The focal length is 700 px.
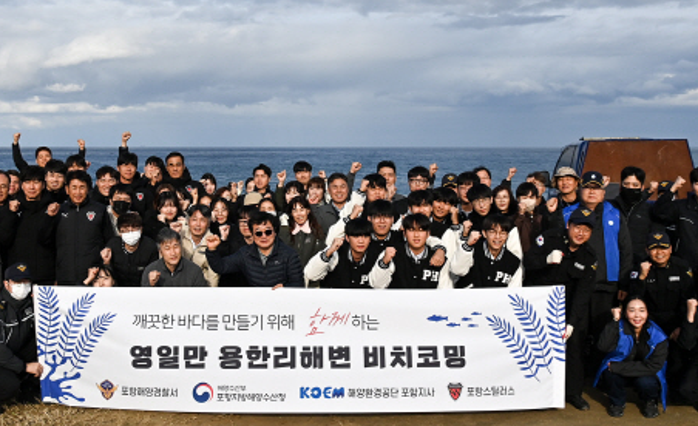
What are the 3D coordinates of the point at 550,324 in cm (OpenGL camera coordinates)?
(168, -93, -595)

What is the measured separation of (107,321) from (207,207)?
1781mm

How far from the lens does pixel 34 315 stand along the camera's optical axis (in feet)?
19.4

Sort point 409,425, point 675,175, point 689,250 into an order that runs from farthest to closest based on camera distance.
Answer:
point 675,175, point 689,250, point 409,425

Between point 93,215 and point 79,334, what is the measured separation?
4.49 feet

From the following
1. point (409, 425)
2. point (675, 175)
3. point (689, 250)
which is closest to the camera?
point (409, 425)

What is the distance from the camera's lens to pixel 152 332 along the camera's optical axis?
229 inches

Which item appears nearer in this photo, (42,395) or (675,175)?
(42,395)

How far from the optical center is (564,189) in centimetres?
713

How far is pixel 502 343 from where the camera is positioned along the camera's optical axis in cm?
590

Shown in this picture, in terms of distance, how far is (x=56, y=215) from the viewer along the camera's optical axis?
6.75 m

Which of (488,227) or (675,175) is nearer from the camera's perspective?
(488,227)

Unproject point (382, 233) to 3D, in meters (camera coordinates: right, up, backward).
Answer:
(0.28, -0.18, -6.05)

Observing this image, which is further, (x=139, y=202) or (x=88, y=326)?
(x=139, y=202)

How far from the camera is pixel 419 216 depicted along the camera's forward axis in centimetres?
589

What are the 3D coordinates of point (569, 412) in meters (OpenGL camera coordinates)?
(1.87, -1.70, -6.13)

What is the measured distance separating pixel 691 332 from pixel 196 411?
13.7 ft

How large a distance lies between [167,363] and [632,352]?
391 cm

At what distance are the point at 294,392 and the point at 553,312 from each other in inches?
88.7

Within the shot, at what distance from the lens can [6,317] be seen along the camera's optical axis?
580cm

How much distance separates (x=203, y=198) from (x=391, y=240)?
3.03 m

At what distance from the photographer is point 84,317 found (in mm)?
5827

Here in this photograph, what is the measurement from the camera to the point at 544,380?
5975 mm
